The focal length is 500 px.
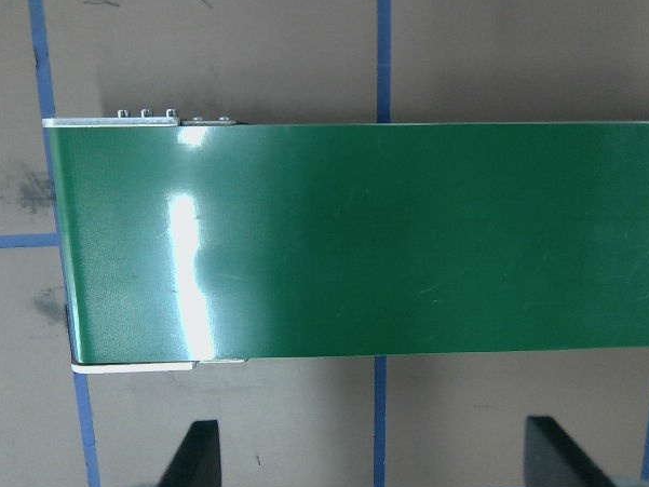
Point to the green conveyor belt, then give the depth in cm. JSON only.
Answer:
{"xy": [391, 239], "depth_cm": 32.0}

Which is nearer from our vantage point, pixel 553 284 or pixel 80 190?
pixel 80 190

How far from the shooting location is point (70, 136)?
0.299m

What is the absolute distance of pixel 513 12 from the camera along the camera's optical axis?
0.362 m

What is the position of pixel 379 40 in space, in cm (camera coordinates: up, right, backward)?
(14.7, 4.0, -36.1)

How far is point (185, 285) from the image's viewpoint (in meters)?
0.321

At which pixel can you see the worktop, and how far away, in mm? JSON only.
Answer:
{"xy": [305, 421], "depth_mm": 417}

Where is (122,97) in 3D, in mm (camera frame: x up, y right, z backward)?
(105, -145, -362)

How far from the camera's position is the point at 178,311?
32.3 cm

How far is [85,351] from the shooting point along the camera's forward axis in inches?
12.74

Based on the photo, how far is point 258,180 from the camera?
0.311 metres

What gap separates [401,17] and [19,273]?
0.343 meters

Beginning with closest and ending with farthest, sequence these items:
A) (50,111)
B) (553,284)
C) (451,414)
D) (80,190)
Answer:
(80,190), (553,284), (50,111), (451,414)

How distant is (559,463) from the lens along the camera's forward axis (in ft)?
0.397

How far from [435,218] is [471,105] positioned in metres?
0.110

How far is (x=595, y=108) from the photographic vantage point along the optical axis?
377 millimetres

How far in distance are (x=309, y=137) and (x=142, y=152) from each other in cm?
10.2

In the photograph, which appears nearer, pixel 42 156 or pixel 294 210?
pixel 294 210

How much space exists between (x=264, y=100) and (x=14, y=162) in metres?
0.188
